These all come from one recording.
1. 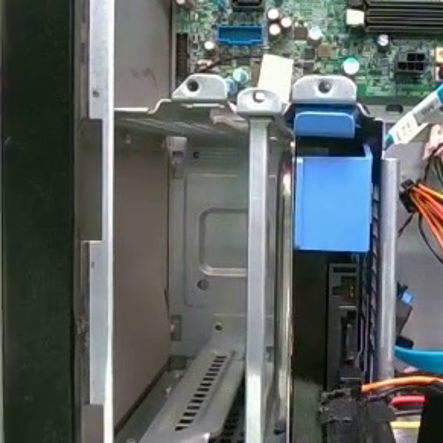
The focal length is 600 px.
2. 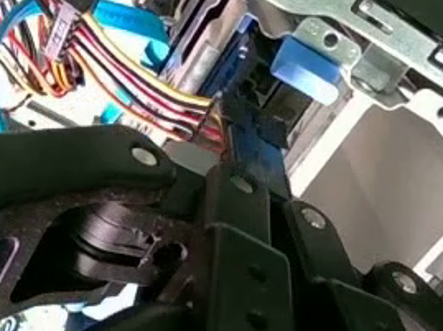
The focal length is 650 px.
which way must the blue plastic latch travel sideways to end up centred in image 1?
left

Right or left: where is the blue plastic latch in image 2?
right

